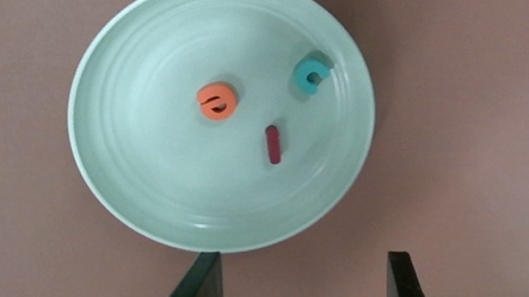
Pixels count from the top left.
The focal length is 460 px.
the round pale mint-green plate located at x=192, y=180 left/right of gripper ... Left
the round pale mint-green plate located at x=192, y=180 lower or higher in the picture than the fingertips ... Higher
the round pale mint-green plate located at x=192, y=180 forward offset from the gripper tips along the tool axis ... 6.8 inches
